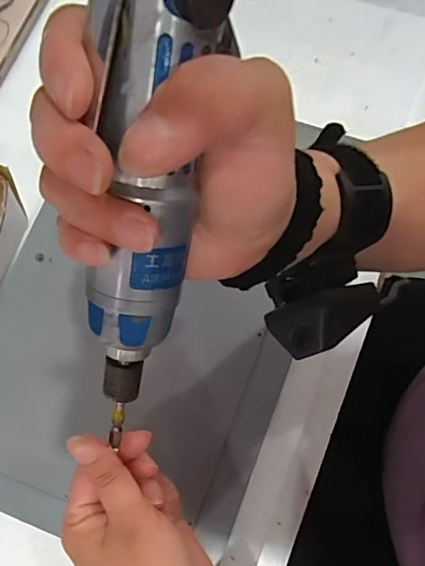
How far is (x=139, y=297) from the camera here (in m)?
0.19

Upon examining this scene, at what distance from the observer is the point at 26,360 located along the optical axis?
37.5 centimetres

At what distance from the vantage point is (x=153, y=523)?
221mm

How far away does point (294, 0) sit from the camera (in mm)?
604

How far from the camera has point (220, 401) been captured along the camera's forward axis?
1.251ft

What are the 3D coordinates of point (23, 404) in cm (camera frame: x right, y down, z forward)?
(-15.7, 10.0, 36.3)

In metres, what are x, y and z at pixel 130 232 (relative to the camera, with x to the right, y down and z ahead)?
(-0.029, -0.016, 0.168)

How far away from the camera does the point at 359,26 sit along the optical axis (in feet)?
1.92

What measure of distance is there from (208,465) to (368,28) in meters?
0.47

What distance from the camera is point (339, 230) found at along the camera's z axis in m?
0.25

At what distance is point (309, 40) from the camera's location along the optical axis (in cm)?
57.2

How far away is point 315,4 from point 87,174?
526mm

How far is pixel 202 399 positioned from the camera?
38.0 centimetres

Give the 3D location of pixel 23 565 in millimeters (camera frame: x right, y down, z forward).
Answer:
(-146, 220, 315)

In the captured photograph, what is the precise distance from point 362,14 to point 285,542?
529 mm
